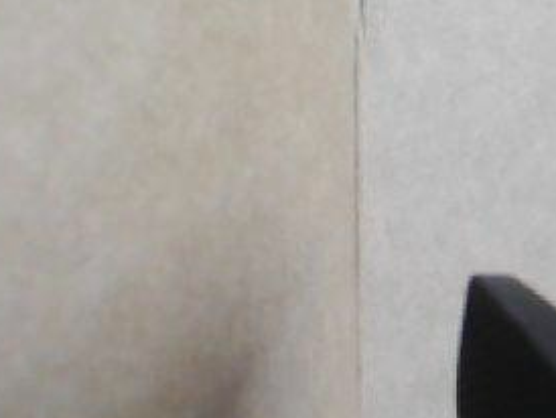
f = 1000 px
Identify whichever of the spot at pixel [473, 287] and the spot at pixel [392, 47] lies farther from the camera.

The spot at pixel [392, 47].

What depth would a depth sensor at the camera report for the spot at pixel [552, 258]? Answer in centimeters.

21.8 centimeters.

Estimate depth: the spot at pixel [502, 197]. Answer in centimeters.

20.2 centimeters.

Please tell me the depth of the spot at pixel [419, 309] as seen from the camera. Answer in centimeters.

19.7 centimeters.

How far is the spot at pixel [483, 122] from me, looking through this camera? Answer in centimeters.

19.2 centimeters.

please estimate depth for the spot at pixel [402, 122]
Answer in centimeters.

17.8 centimeters.

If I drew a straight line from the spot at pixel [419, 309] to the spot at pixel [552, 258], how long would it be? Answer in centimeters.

3.8 centimeters.

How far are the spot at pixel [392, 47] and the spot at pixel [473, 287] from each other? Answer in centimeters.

6.5 centimeters.

